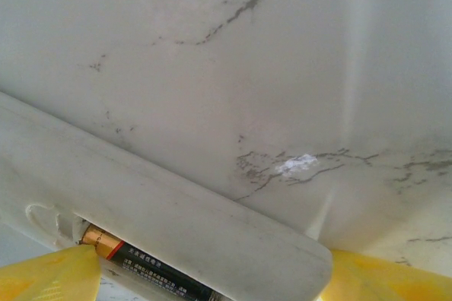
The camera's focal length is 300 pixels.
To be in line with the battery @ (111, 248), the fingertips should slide 2.9 centimetres to the left.
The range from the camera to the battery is 8.8 centimetres.
